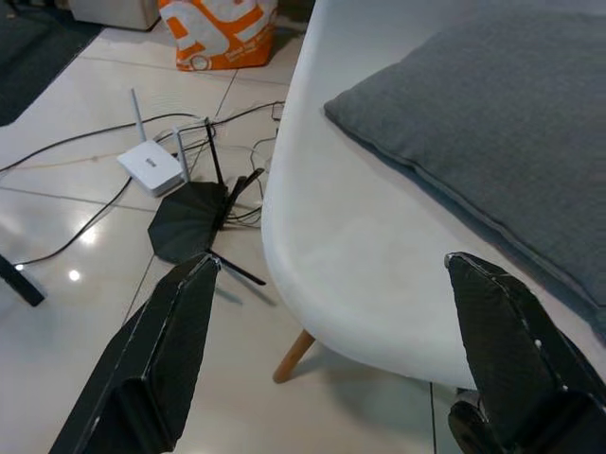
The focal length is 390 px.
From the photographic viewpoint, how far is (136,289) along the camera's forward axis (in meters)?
0.762

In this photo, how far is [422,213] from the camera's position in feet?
1.344

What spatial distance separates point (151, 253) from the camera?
0.802 m

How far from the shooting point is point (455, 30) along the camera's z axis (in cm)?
41.4

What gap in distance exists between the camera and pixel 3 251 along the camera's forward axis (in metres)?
0.781

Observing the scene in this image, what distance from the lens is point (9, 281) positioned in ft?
2.323

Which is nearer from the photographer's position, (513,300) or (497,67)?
(513,300)

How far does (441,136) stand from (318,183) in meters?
0.133

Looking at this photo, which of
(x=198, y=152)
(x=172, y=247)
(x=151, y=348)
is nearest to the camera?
(x=151, y=348)

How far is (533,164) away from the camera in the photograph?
0.346m

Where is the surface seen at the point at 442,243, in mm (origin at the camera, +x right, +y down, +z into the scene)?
(137, 19, 391)

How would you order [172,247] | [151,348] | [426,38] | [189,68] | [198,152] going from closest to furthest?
[151,348]
[426,38]
[172,247]
[198,152]
[189,68]

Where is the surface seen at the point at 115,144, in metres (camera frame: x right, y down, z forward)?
(-0.475, -0.199, 0.950)

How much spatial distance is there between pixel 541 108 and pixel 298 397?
1.881 ft

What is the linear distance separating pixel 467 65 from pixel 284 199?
8.91 inches

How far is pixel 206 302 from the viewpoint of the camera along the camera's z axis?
0.101m

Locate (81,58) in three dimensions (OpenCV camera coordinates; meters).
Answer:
(-0.670, -0.495, 1.140)

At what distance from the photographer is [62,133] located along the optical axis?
3.140ft

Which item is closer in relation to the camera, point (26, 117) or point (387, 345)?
point (387, 345)

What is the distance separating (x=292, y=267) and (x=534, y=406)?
29.6 cm

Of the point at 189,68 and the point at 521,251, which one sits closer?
the point at 521,251

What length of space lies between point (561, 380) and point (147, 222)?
0.867 m

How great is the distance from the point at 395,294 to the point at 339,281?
0.175 feet
